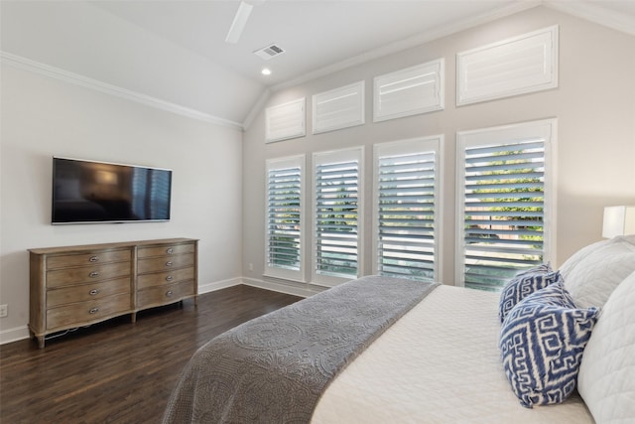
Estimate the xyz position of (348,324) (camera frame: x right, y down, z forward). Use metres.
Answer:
(0.16, 0.59, 1.57)

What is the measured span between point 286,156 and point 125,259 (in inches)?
101

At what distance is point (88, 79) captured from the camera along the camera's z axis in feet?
11.4

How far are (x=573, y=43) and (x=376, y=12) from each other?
1843mm

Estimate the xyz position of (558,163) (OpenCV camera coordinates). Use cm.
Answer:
(224, -45, 277)

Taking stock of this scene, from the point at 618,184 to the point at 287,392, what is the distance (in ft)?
10.4

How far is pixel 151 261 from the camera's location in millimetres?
3615

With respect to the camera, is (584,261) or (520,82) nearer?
(584,261)

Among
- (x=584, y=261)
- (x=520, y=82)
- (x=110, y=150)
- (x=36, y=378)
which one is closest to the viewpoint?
(x=584, y=261)

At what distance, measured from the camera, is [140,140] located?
3.99 m

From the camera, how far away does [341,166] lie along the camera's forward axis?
4.11m

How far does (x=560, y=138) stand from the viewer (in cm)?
277

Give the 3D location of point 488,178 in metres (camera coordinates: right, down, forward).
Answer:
(1.75, -0.35, 3.04)

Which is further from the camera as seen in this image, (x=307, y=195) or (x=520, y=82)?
(x=307, y=195)

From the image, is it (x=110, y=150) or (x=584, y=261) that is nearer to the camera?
(x=584, y=261)

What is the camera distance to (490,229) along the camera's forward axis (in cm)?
305

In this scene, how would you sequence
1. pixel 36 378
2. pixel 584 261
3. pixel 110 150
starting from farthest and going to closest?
pixel 110 150
pixel 36 378
pixel 584 261

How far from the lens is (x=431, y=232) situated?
3408 millimetres

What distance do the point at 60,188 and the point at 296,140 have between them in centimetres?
294

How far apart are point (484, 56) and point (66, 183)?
470 centimetres

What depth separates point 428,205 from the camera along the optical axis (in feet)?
11.3

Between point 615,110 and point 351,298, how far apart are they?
2798mm

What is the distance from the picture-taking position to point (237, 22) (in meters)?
2.33
